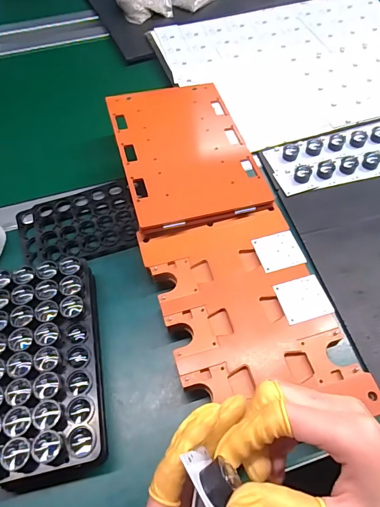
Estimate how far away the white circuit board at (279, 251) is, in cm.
39.3
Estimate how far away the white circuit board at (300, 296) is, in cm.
35.9
